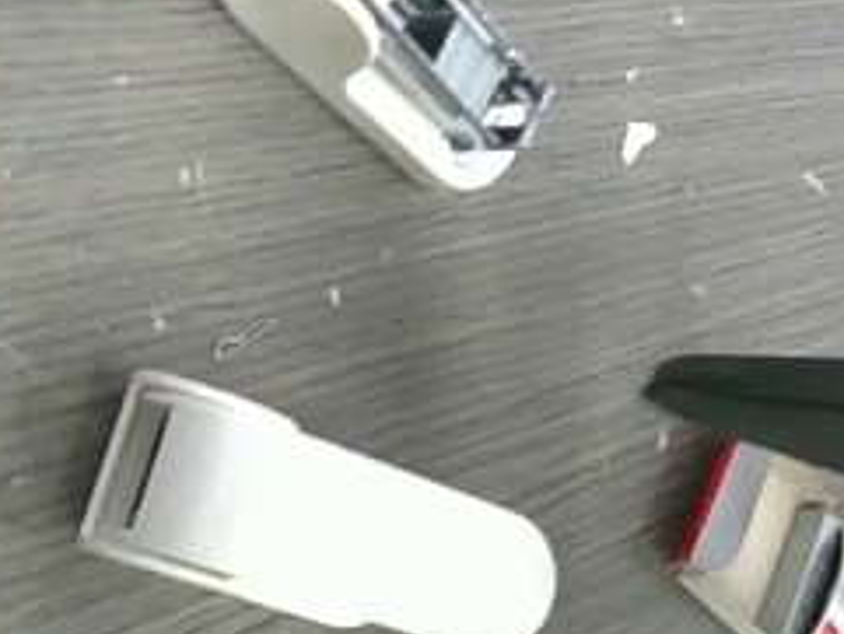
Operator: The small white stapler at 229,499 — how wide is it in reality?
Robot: 2.5cm
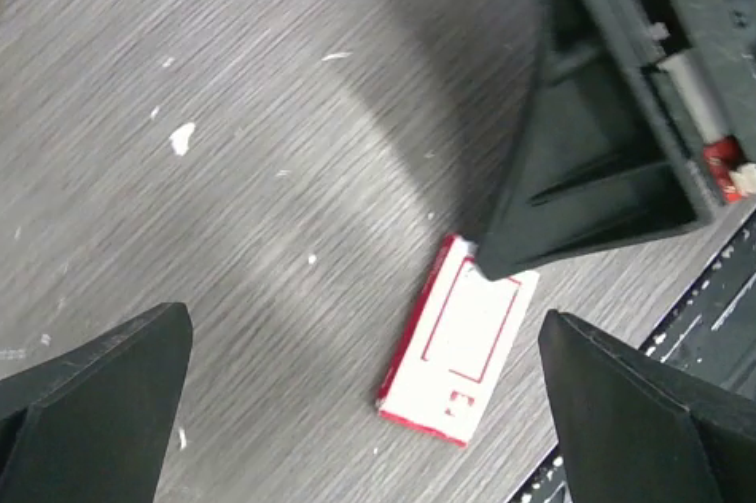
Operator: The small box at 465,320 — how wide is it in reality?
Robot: 4.1cm
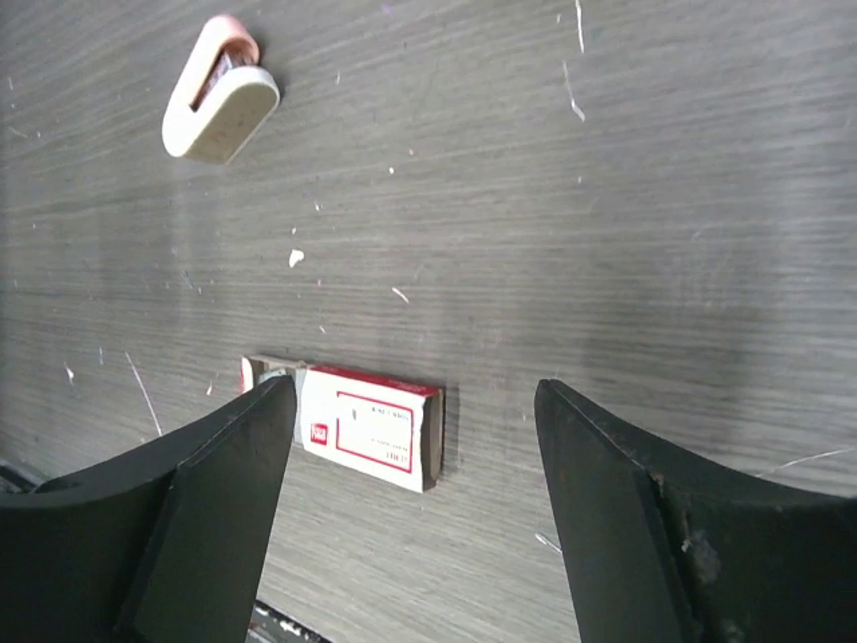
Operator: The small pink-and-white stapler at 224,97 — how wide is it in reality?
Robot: 4.5cm
